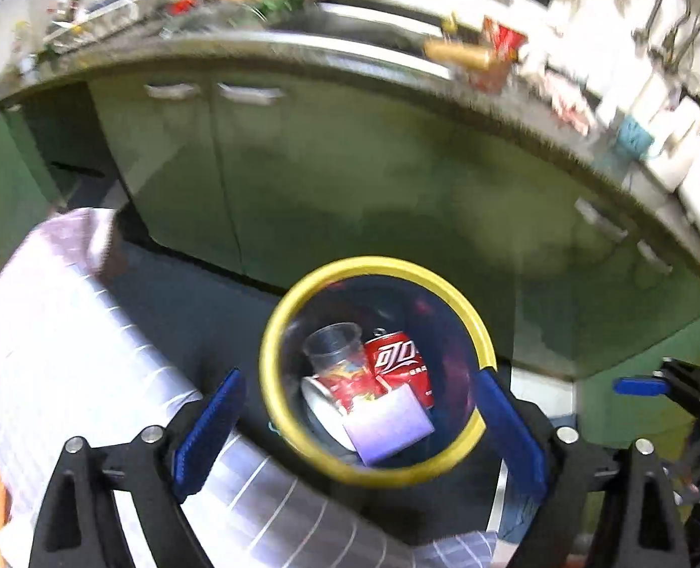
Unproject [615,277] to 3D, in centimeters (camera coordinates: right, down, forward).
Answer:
(56.7, -1.6, 47.9)

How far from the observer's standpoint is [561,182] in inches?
14.83

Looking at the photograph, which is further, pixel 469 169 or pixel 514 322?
pixel 514 322

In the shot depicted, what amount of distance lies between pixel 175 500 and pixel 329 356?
32.7 centimetres

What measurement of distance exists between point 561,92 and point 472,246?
1.265 feet

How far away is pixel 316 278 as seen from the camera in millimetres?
312

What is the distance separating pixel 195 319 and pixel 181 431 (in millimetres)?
992

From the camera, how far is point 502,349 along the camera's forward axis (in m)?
0.897

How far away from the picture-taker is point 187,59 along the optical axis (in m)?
0.359

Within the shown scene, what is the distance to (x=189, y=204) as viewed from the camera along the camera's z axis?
0.720 metres

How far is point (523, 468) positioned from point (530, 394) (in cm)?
117.4

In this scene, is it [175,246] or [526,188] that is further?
[175,246]

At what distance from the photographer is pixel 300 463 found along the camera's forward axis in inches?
30.35

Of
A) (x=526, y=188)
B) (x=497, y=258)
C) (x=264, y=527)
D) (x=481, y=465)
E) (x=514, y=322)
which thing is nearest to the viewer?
(x=264, y=527)

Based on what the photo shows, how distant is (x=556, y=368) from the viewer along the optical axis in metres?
0.912

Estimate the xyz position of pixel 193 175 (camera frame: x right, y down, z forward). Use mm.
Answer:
(-362, -250, 616)

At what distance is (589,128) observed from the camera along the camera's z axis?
41.1 cm
